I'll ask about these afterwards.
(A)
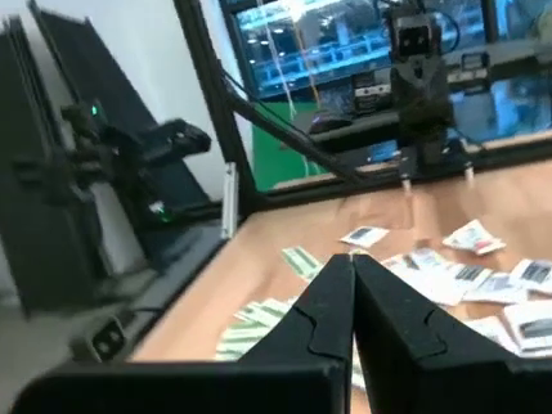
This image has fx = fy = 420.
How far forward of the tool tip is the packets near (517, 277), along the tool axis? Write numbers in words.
ten inches
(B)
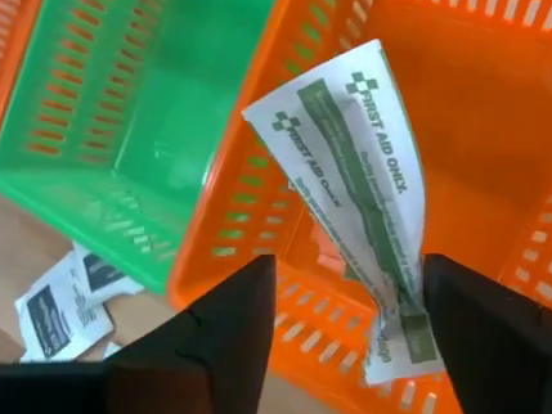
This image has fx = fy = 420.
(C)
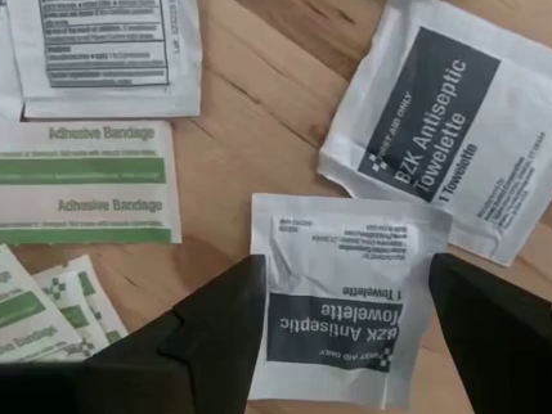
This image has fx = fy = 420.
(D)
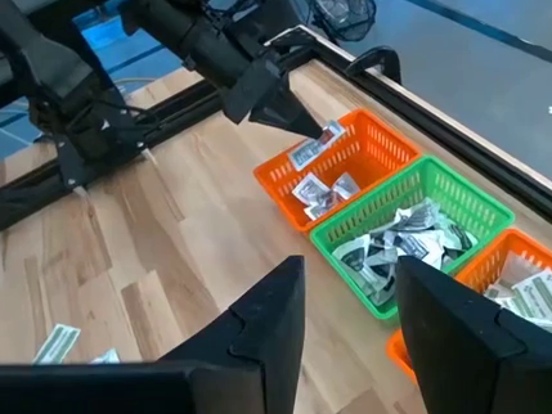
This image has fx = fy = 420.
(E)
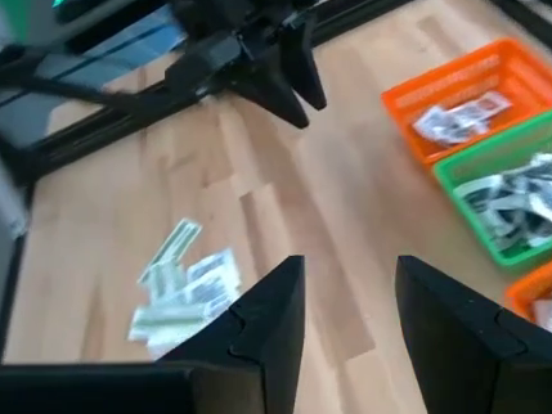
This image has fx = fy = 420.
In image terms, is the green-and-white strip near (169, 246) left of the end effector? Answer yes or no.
yes
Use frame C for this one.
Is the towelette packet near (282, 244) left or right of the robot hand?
left
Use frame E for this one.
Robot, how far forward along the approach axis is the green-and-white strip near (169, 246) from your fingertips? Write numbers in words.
fourteen inches
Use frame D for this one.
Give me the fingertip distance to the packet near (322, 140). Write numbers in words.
fourteen inches
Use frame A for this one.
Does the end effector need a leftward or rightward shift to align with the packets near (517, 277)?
right
